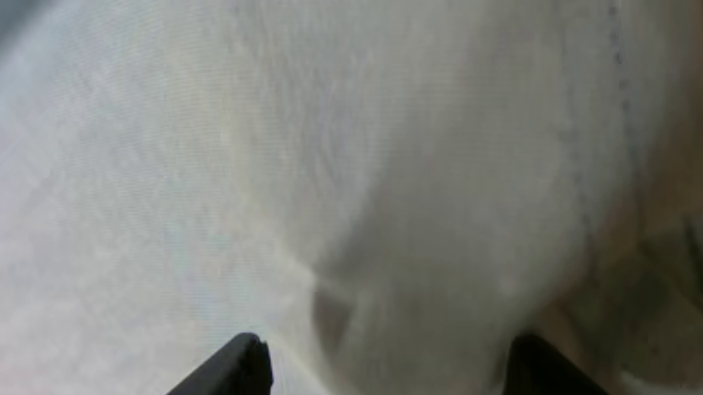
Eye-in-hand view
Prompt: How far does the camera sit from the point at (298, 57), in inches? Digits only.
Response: 4.3

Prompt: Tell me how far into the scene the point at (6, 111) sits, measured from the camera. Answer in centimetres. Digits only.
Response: 14.9

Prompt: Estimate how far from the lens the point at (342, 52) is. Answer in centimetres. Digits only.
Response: 10.4

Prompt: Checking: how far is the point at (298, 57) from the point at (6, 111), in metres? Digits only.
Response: 0.087

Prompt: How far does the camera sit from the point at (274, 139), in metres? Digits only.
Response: 0.118

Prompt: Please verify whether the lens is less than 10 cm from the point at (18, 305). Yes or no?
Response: no

